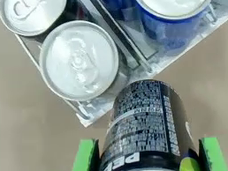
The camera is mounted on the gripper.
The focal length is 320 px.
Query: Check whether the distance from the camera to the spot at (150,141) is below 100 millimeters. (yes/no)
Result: no
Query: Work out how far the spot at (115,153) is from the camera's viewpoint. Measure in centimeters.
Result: 13.1 centimeters
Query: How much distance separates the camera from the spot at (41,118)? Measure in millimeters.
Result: 339 millimeters
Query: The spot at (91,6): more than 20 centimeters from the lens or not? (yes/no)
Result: yes
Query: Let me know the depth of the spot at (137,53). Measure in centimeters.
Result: 31.9 centimeters
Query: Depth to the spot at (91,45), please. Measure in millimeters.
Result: 204 millimeters
